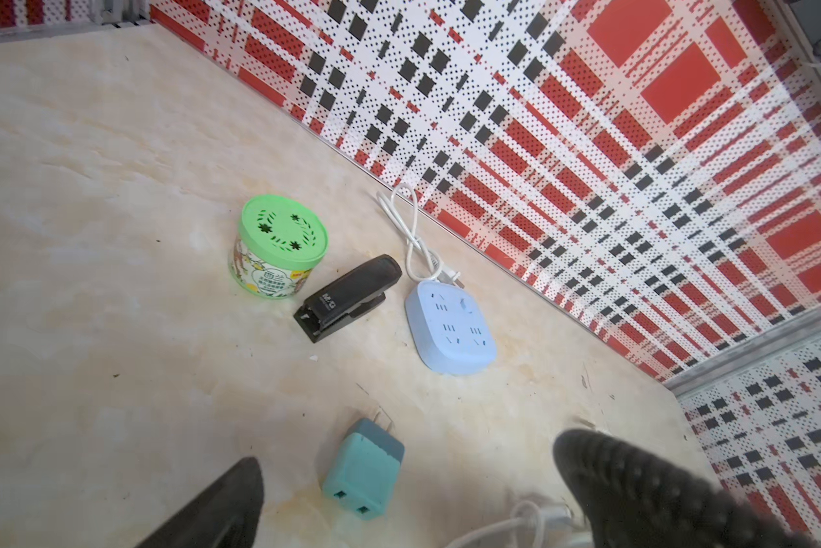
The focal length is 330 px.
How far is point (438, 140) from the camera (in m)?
0.53
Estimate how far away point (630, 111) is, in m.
0.47
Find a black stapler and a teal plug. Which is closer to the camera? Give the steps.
Black stapler: pixel (352, 294), depth ~ 28.1 cm
Teal plug: pixel (359, 484), depth ~ 20.9 cm
Depths: 20.9 < 28.1
Answer: teal plug
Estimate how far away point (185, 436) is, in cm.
19.3
